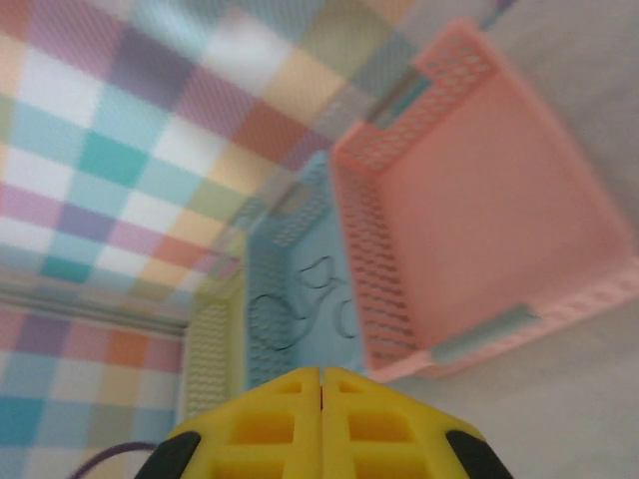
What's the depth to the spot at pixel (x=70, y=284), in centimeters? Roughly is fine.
Around 85cm.

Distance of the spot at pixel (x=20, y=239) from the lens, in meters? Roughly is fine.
Close to 0.73m.

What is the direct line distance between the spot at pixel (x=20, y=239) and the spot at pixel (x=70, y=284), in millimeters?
162mm

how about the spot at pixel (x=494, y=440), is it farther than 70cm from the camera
no

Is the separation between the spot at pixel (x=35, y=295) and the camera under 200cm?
yes

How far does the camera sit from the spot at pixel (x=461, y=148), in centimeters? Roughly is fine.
I'd estimate 42cm.

